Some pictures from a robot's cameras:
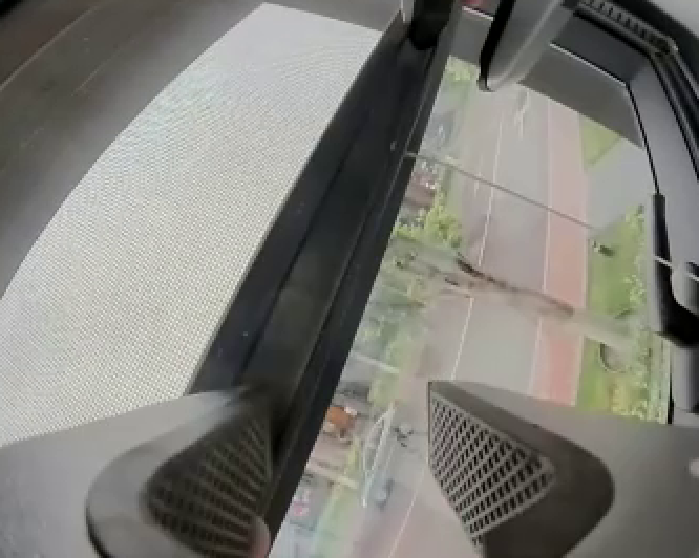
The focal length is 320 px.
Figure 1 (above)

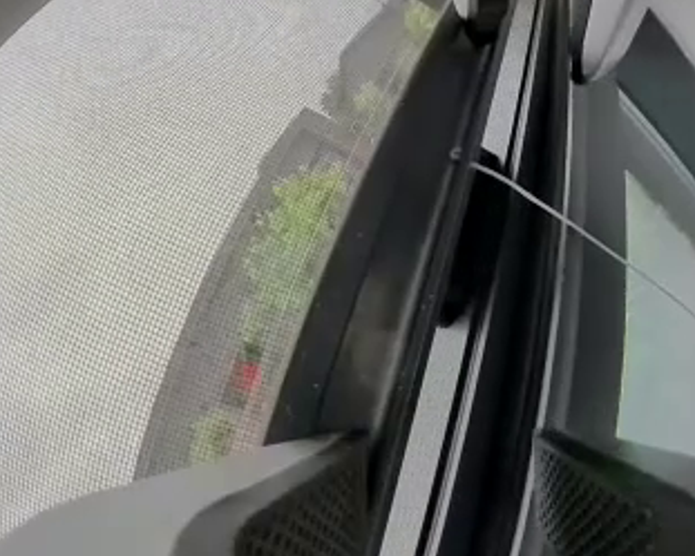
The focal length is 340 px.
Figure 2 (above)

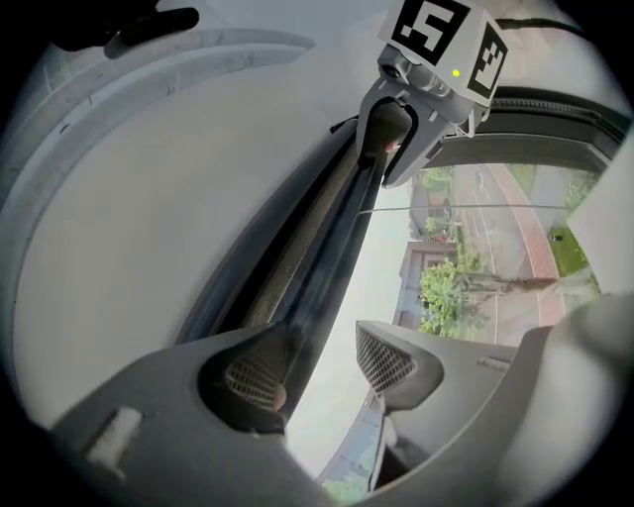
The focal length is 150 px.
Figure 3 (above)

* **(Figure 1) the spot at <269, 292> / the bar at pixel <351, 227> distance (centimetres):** 3.6
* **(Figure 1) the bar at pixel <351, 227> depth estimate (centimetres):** 11.0
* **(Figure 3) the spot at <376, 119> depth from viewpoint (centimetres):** 12.4
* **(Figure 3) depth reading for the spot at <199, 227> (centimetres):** 16.8
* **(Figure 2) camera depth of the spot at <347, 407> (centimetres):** 9.3
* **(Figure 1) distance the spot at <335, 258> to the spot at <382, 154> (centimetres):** 4.7
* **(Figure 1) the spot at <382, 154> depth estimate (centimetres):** 11.7
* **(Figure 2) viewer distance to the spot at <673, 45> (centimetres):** 28.6
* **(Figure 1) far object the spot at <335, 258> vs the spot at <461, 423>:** spot at <335, 258>
